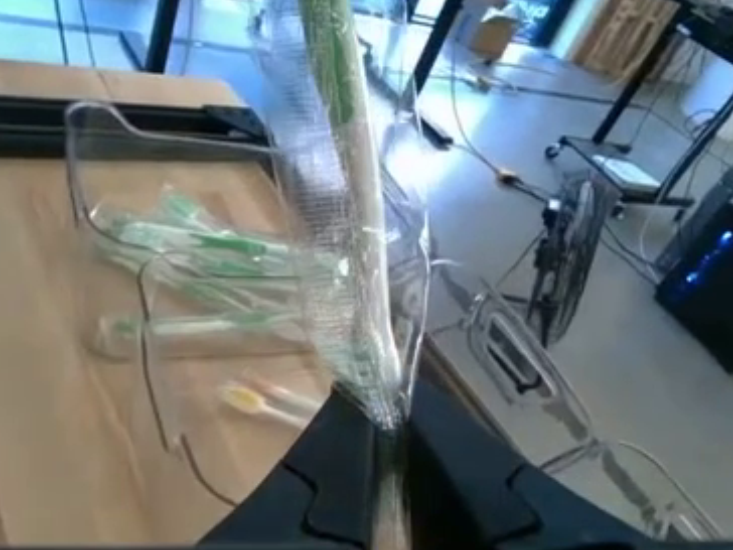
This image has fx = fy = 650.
Is the spot at pixel (625,200) nearer than 5 meters to the camera or not? Answer: yep
What depth would a depth sensor at the camera report for the spot at pixel (93,512)? Roughly is fine. Answer in a sentence. Answer: The spot at pixel (93,512) sits about 0.3 meters away.
Depth to the spot at pixel (236,138), please. Roughly is fine. Answer in a sentence. Answer: The spot at pixel (236,138) sits about 0.7 meters away.
how far is the spot at pixel (669,379) from the spot at pixel (715,414) in real life
Roughly is fine. Tell me briefly. Answer: Roughly 0.2 meters in a straight line.
Does the spot at pixel (715,414) appear deeper in the image than the spot at pixel (311,190)? Answer: yep
Need depth of the spot at pixel (661,210) from the camera. Roughly is fine. Answer in a sentence. Answer: It's about 3.6 meters away.
